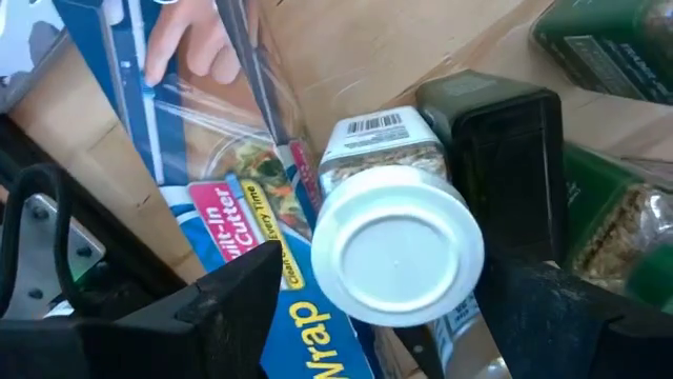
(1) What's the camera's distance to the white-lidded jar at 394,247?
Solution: Around 8.5 centimetres
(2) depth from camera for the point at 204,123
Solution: Around 13.0 centimetres
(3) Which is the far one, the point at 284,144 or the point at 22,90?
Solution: The point at 22,90
